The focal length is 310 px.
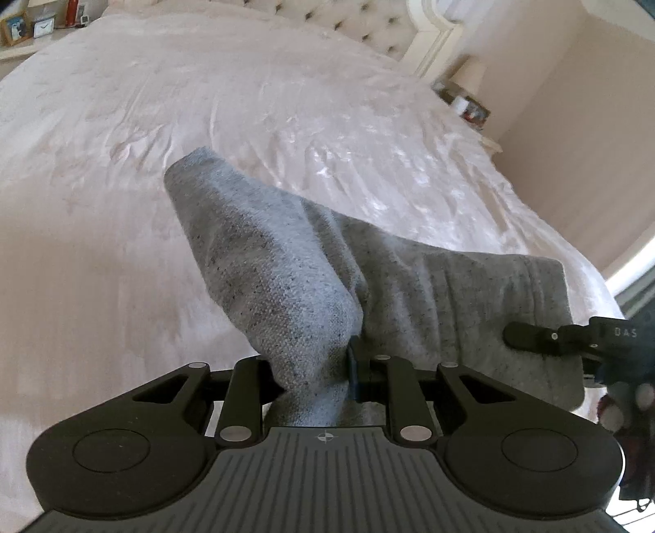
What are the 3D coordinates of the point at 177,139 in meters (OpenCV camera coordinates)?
(-0.199, -0.184, 0.367)

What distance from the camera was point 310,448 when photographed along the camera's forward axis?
57mm

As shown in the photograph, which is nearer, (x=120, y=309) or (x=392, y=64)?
(x=120, y=309)

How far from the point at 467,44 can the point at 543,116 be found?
0.614 metres

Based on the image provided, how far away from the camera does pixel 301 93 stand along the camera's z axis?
0.621m

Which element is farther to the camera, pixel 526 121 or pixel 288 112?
pixel 526 121

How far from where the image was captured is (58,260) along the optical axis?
0.205 m

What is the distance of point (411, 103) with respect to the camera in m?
0.896

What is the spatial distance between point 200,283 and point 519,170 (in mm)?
1867

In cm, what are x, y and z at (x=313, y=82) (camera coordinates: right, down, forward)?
(-1.2, -49.6, 69.4)

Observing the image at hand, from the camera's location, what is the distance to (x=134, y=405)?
0.063m

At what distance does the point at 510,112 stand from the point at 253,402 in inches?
79.56

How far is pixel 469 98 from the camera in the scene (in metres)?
1.253

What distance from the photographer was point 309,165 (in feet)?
1.467

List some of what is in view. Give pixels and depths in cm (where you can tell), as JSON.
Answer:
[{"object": "wide pale bedspread", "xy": [204, 122], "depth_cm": 41.3}, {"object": "grey speckled pants", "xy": [286, 267]}, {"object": "tufted headboard", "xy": [360, 24], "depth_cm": 112.8}]

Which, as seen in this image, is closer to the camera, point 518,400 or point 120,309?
point 518,400

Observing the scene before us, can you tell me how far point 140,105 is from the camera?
381 millimetres

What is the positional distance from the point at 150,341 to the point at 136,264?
0.077m
